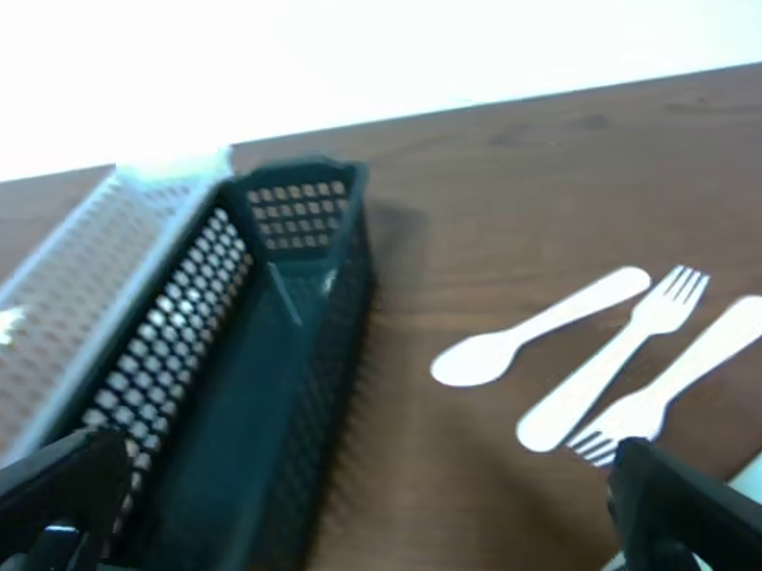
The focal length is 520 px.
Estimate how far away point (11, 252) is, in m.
0.602
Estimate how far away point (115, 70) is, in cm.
62.3
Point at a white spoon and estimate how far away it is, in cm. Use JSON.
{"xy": [473, 362], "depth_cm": 32.6}
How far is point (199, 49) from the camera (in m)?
0.590
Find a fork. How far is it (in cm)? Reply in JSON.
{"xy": [664, 308], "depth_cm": 32.1}
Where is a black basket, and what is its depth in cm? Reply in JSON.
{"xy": [219, 381], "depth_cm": 36.6}
